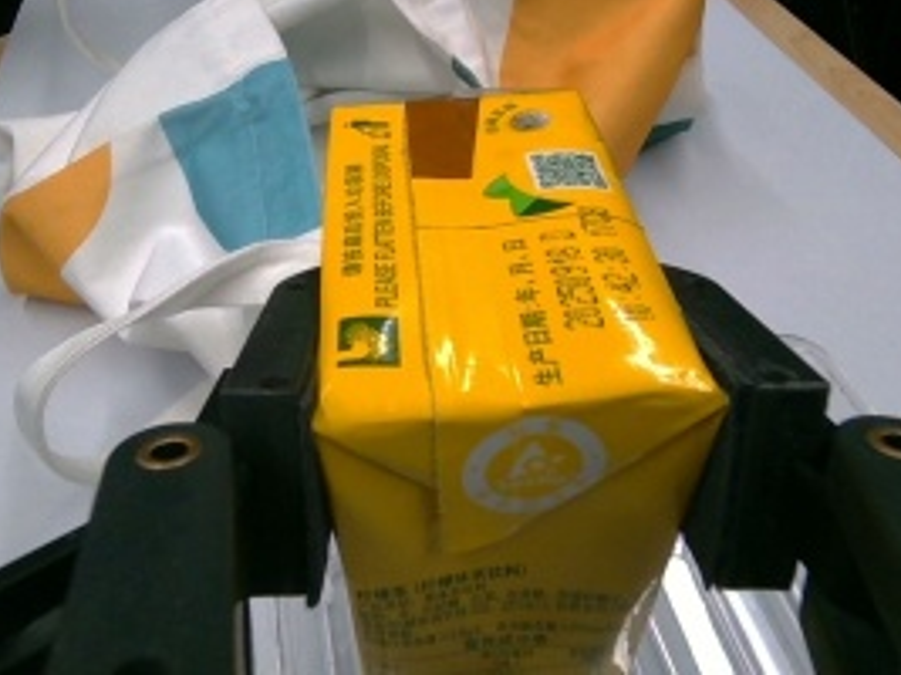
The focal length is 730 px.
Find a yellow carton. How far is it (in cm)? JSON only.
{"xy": [521, 413], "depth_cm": 7.0}
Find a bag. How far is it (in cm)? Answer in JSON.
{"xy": [156, 183], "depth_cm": 29.3}
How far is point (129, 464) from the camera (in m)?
0.066
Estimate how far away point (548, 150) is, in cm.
9.4
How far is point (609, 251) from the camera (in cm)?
8.3
